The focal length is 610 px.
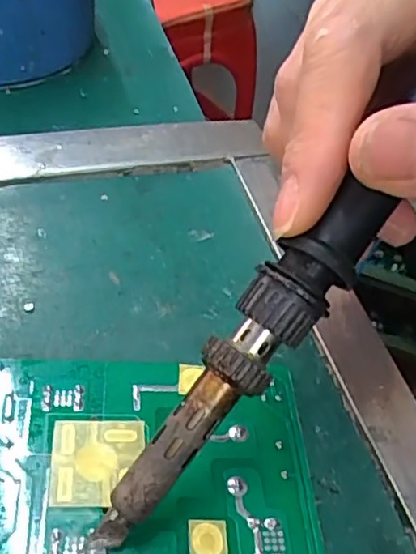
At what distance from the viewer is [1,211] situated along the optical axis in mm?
273

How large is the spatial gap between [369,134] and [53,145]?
0.648 ft

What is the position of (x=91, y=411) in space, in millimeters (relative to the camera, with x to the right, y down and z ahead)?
(-37, 43, 187)

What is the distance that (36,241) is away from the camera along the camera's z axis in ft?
0.871

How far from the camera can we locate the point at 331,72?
0.482 ft

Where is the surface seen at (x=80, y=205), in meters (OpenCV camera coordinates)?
(-0.059, -0.033, 0.282)

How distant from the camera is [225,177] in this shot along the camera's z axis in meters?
0.309

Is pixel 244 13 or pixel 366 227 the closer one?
pixel 366 227

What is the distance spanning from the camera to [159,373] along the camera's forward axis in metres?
0.202

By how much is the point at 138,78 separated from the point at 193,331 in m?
0.181

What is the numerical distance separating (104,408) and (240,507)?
0.052 meters

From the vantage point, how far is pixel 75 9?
0.335 metres

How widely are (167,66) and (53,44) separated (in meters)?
0.069

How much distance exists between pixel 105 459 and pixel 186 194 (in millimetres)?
154

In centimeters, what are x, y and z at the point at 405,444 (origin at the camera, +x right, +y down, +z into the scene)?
(6.9, 5.9, 21.6)

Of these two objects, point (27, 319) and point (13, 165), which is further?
point (13, 165)

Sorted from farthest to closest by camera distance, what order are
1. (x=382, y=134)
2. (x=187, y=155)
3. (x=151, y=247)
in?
(x=187, y=155) → (x=151, y=247) → (x=382, y=134)

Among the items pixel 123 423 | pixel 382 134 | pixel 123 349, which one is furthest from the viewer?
pixel 123 349

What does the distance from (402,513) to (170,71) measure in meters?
0.272

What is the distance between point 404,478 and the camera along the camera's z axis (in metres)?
0.206

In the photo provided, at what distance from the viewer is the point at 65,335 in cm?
23.3

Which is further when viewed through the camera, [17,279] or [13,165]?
[13,165]

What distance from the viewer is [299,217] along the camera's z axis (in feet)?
0.493
